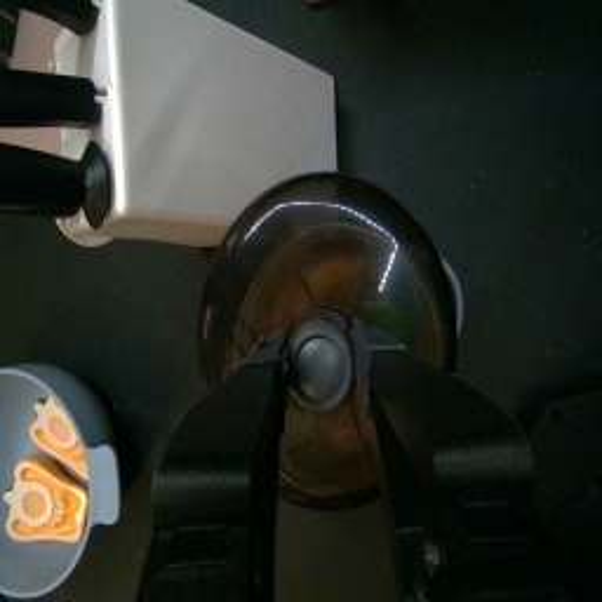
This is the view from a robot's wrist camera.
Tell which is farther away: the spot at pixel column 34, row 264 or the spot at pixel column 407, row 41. Between the spot at pixel column 407, row 41 and the spot at pixel column 34, row 264, the one that lies farther from the camera is the spot at pixel column 34, row 264.
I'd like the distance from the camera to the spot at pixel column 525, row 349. From where the picture was taken, the spot at pixel column 525, row 349 is about 225 mm away.
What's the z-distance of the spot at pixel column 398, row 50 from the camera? Measured from the camera, the spot at pixel column 398, row 50 is 237 mm away.
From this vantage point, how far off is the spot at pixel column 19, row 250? The spot at pixel column 19, row 250 sits 305 mm from the camera.
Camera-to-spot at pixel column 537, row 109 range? In this image, the depth of the spot at pixel column 537, row 109 is roughly 222 mm.
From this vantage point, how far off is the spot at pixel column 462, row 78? The range from the camera to the spot at pixel column 462, row 78 is 230 mm.
